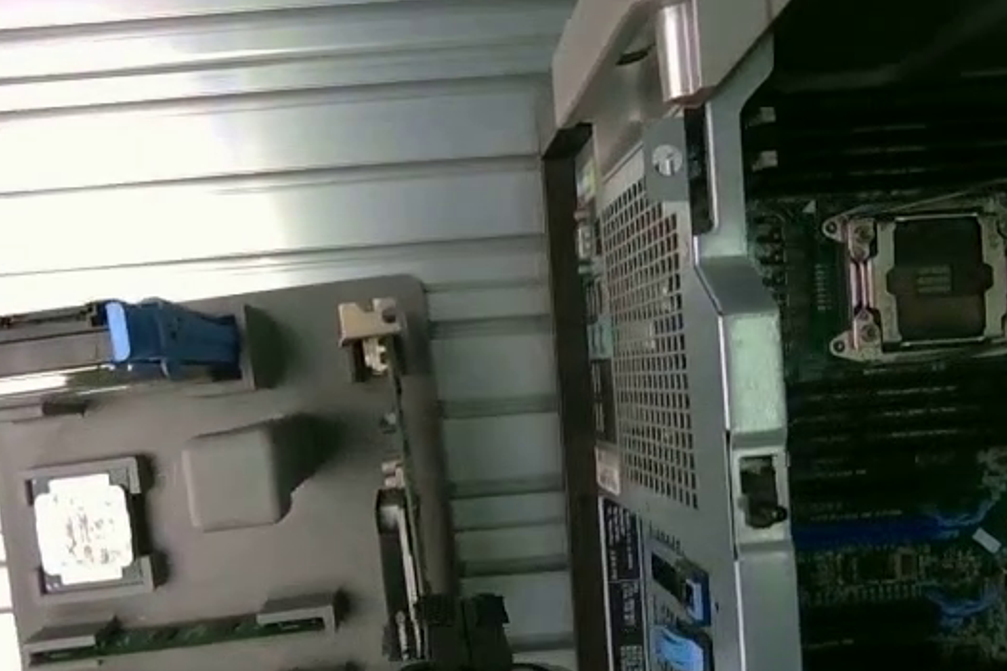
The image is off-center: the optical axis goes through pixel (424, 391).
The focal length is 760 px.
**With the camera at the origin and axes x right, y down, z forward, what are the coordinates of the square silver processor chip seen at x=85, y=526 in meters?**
(-0.158, 0.063, 0.350)

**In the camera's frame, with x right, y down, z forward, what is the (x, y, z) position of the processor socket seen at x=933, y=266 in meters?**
(0.243, -0.060, 0.355)

